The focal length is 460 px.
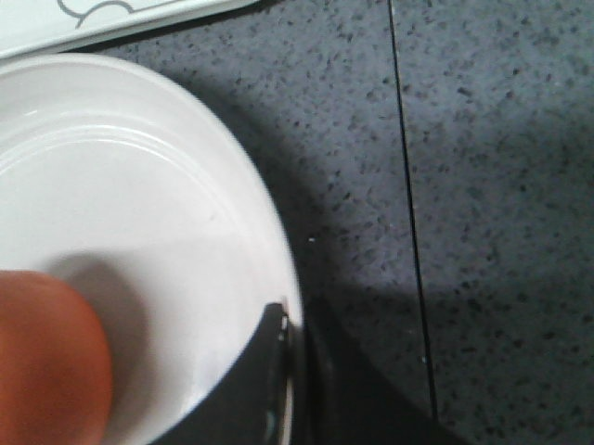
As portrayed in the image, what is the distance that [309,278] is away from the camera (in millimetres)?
142

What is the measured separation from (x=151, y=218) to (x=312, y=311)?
8.0 cm

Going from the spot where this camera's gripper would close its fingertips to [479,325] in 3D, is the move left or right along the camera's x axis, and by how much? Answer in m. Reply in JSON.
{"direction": "right", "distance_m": 0.047}

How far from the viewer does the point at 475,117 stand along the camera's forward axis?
13.7cm

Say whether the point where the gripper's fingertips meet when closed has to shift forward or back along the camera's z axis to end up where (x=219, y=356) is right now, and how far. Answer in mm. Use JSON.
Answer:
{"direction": "forward", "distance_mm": 25}

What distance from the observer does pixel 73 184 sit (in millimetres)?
174

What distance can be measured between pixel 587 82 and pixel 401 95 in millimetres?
51

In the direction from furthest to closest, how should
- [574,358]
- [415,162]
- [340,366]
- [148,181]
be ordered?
[148,181]
[415,162]
[574,358]
[340,366]

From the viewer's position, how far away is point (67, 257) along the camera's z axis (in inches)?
6.69

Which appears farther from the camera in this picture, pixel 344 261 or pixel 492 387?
pixel 344 261

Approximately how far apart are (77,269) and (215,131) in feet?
0.247

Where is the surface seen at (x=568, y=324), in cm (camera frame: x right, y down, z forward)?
(7.0, 2.9, 11.7)

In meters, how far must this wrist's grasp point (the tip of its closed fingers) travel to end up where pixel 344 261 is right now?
0.031

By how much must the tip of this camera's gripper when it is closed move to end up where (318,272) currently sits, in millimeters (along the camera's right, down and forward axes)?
(5, -13, 25)

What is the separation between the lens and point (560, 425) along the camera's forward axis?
0.113 metres

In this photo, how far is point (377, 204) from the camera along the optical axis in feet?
0.460

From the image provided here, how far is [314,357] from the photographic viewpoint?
90 mm

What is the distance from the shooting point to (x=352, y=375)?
79 mm

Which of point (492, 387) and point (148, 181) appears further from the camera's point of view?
point (148, 181)

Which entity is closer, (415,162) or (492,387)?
(492,387)

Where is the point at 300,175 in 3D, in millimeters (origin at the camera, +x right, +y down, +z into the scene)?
(2, -12, 151)

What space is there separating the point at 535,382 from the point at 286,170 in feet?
0.305

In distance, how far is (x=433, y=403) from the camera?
4.84 inches

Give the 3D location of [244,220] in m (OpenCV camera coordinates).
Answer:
(-0.016, 0.003, 0.145)

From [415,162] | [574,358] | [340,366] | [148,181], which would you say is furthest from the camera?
[148,181]

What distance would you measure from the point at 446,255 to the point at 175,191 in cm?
9.1

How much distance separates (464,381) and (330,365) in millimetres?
58
